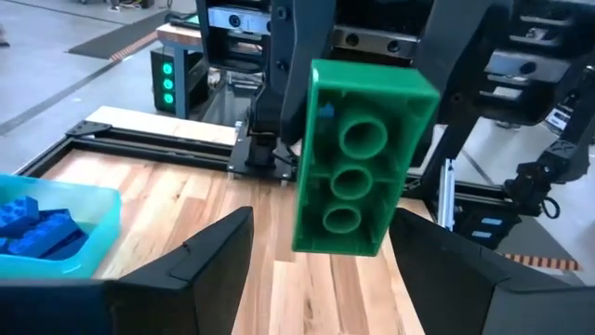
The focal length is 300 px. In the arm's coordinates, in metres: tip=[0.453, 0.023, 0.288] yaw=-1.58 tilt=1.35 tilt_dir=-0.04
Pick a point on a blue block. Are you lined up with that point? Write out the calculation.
Blue block: pixel (57, 227)
Spot straight below the gripper: (327, 222)
Gap right in the image ≈ -0.281 m
Gap up in the image ≈ 0.192 m
Image right, in the arm's axes = (cos(yaw), sin(yaw)) = (cos(-1.58), sin(-1.58)) = (-0.009, -1.000)
Image up, in the arm's axes = (-sin(yaw), cos(yaw)) = (1.000, -0.009)
Move = gap right * image right + gap up * image up = -0.281 * (-0.009, -1.000) + 0.192 * (1.000, -0.009) = (0.195, 0.279) m
Target = tip + move = (0.453, 0.023) + (0.195, 0.279) = (0.648, 0.302) m
Distance to move = sqrt(0.195^2 + 0.279^2) = 0.340 m
Lined up (within 0.02 m)? 0.340 >= 0.02, so no
